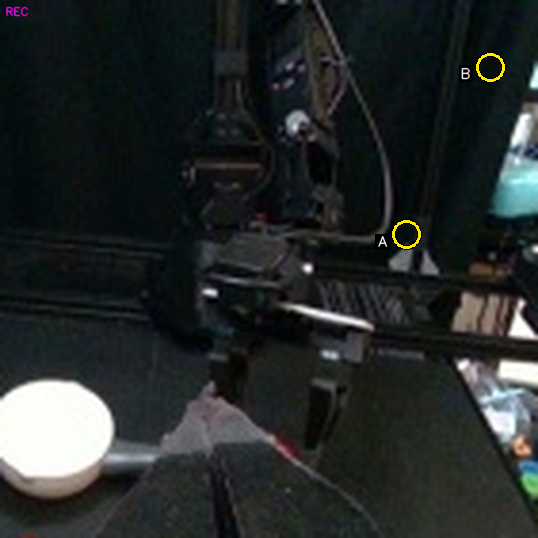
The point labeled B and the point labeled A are 213 millimeters apart.
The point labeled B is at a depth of 921 millimeters.
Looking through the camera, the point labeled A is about 988 millimeters away.
